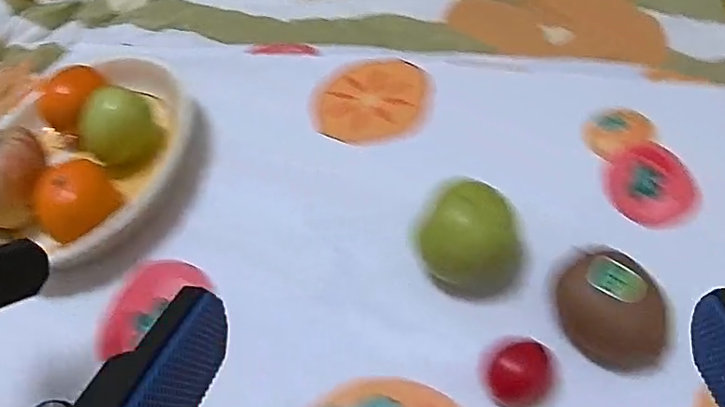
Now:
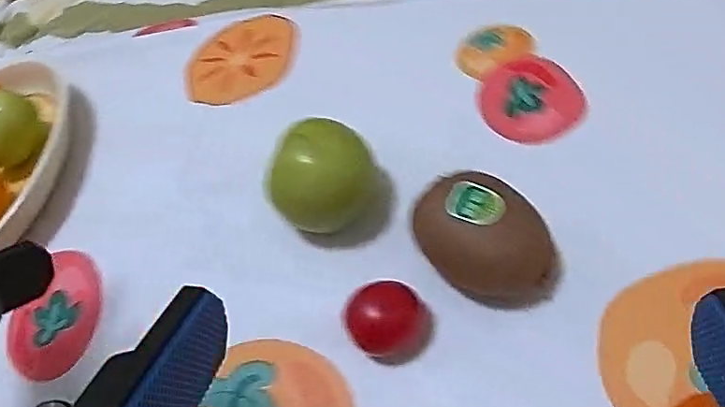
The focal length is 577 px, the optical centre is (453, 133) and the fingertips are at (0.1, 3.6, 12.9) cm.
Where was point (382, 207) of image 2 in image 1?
[516, 268]
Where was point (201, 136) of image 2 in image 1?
[332, 170]
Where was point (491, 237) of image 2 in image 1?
[629, 312]
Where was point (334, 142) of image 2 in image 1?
[492, 207]
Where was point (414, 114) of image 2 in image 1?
[545, 183]
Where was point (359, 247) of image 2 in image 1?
[493, 303]
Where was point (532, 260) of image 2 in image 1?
[652, 334]
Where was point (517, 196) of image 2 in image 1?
[649, 277]
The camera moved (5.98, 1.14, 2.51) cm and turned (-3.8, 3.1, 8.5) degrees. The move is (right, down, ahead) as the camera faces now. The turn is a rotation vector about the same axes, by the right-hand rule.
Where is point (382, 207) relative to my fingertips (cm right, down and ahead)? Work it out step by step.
Same point in image 1: (516, 268)
Lens distortion: small
Without the rotation = (516, 268) rotated by (3.8, -3.1, -8.5) degrees = (500, 219)
Disparity in x = 500 − 382 = 118 px
Pixels from centre = 500 − 453 = 47 px
Depth = (focal length × move right − pixels from centre × move ahead) / disparity = (577 × 5.98 − 47 × 2.51) / 118 = (3450.46 − 117.97) / 118 = 3332.49 / 118 = 28.2 cm
Right of the camera = (x − centre x) × depth / focal length = (382 − 453) × 28.2 / 577 = -3.5 cm
Down from the camera = (y − centre y) × depth / focal length = (207 − 133) × 28.2 / 577 = 3.6 cm
Offset = (right, down, depth) − fingertips = (-3.5, 3.6, 28.2) − (0.1, 3.6, 12.9) = (-3.6, 0.0, 15.3) cm
Is that point where the fingertips would close? no
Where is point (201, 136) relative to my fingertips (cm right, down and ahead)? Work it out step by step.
Same point in image 1: (332, 170)
Lens distortion: too large to triangulate
Estimated depth ≈ 32.6 cm
Right of the camera ≈ -15.3 cm
Down from the camera ≈ 0.1 cm
Offset = (right, down, depth) − fingertips = (-15.3, 0.1, 32.6) − (0.1, 3.6, 12.9) = (-15.4, -3.5, 19.7) cm
Is that point where the fingertips would close? no
